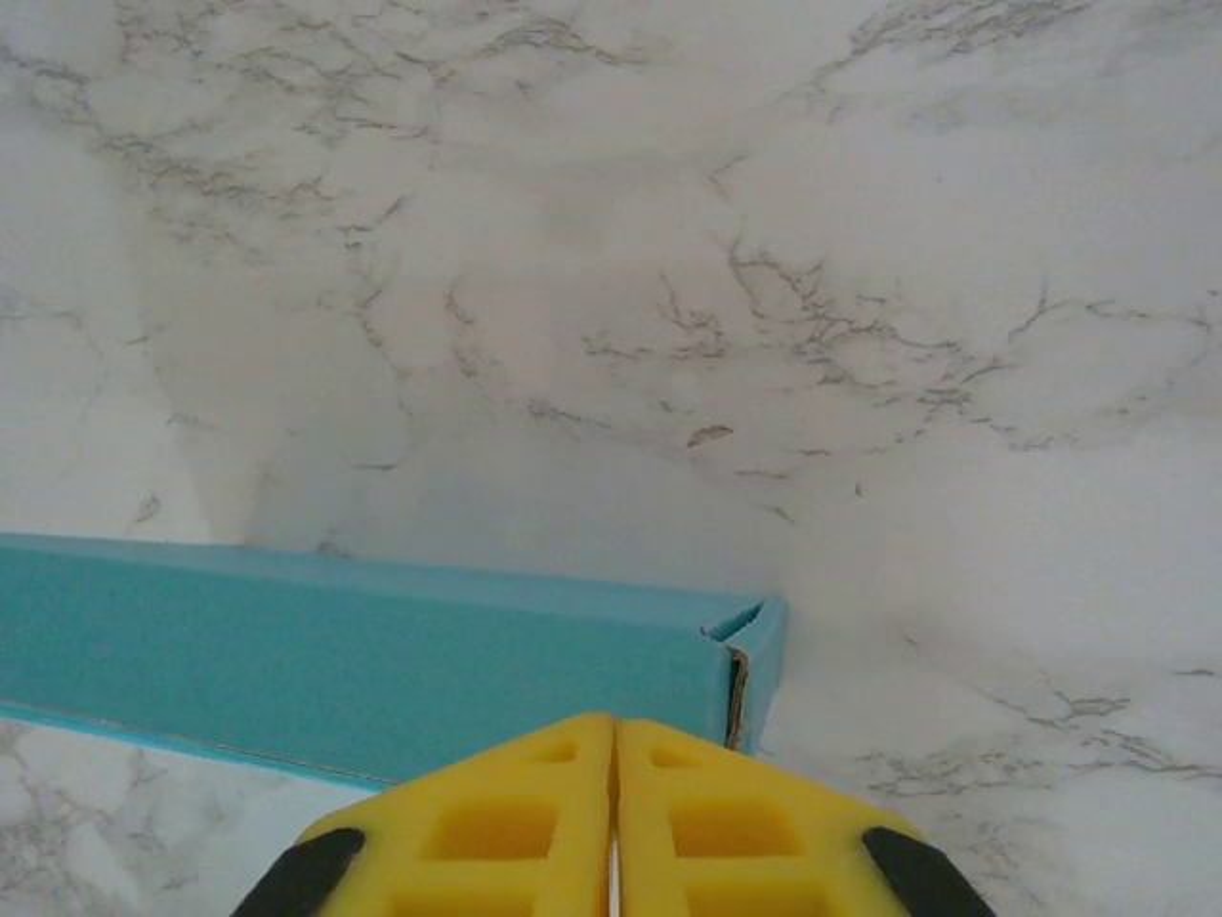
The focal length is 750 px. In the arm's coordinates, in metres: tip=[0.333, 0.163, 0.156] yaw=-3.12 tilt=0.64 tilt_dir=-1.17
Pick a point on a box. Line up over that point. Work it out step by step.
Box: pixel (367, 673)
Where the gripper would land: (743, 656)
Gap right in the picture ≈ -0.040 m
Gap up in the picture ≈ 0.008 m, after correcting for the viewing angle (in raw pixels, the point is below the landing spot)
Picture right, in the arm's axes = (cos(yaw), sin(yaw)) = (cos(-3.12), sin(-3.12)) = (-1.000, -0.022)
Picture up, in the arm's axes = (-sin(yaw), cos(yaw)) = (0.022, -1.000)
Move = gap right · picture right + gap up · picture up = -0.040 · (-1.000, -0.022) + 0.008 · (0.022, -1.000) = (0.040, -0.007) m
New position = tip + move = (0.333, 0.163) + (0.040, -0.007) = (0.373, 0.156) m
Length of the move = √(0.040² + (-0.007)²) = 0.041 m
Lined up before the move (within 0.02 m)? 0.041 ≥ 0.02, so no
